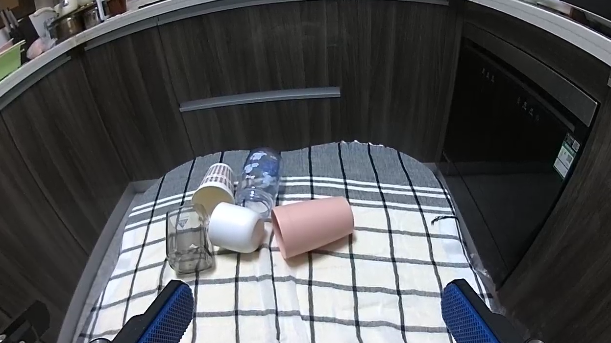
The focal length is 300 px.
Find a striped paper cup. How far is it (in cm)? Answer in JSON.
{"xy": [214, 187], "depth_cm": 45.5}
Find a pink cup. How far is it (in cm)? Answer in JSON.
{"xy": [313, 224], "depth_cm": 40.6}
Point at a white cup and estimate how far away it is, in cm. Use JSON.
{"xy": [235, 227], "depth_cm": 41.0}
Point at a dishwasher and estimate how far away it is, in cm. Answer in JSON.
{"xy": [509, 177], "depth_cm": 67.5}
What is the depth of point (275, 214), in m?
0.400
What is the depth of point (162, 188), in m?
0.571
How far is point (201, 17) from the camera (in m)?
0.795
